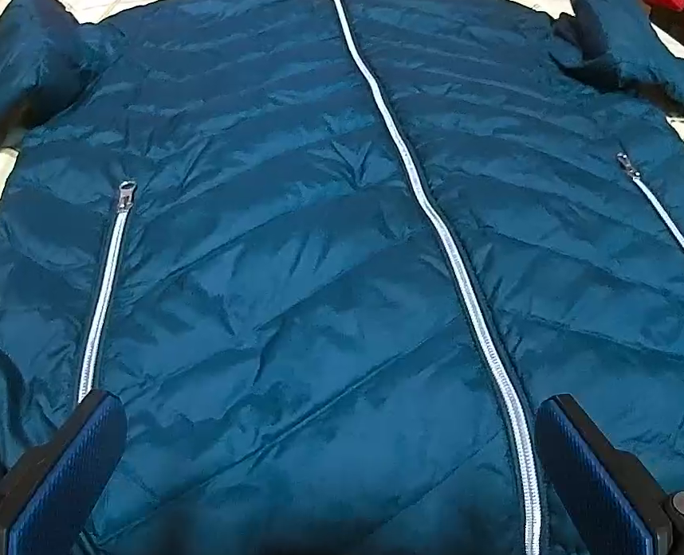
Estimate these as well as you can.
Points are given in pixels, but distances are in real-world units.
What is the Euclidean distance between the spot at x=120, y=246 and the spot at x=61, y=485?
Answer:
Somewhere around 19.0 centimeters.
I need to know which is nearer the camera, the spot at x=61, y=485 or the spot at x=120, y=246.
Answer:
The spot at x=61, y=485 is closer.
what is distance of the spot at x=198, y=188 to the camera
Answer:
Close to 27.2 centimeters.
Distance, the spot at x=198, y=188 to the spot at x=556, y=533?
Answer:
Just about 25.3 centimeters.
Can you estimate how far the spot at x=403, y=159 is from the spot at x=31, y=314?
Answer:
I'd say 23.5 centimeters.
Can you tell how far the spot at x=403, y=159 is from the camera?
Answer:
Approximately 30.9 centimeters.
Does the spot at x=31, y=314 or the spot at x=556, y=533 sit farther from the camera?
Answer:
I'd go with the spot at x=31, y=314.
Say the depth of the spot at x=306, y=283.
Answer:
About 22.5 centimeters.
